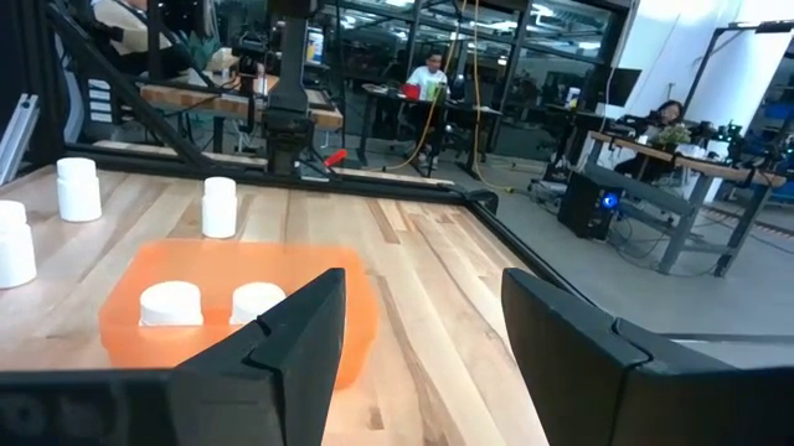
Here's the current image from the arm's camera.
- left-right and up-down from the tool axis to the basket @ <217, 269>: Left by 17.1 centimetres / down by 11.3 centimetres
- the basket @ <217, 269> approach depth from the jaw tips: 23.2 centimetres
